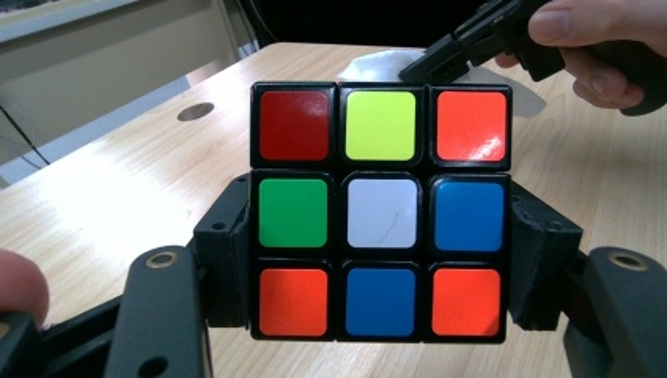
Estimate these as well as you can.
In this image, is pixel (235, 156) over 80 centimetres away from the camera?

no

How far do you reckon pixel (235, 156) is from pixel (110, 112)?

From pixel (235, 156) to pixel (110, 112) it is 140.7 centimetres.

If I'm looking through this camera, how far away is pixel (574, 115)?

Pixel (574, 115) sits 29.5 centimetres from the camera.

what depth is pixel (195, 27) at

Pixel (195, 27) appears at a camera distance of 162.1 centimetres.

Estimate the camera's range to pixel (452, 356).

The distance between the lens and pixel (452, 356) is 16.3 centimetres.

